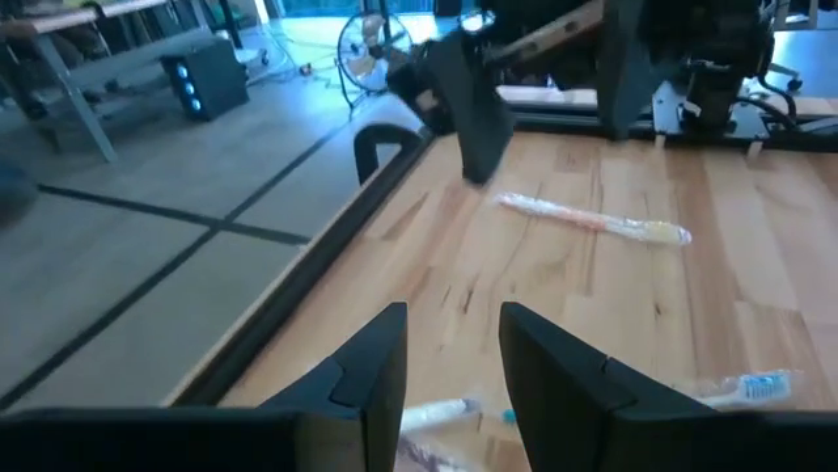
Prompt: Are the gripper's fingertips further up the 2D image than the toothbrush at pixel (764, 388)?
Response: yes

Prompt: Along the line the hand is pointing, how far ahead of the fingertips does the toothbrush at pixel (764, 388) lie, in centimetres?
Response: 12.9

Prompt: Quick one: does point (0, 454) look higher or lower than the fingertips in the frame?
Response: lower

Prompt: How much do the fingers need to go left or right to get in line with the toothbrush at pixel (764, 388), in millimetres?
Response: right: 213

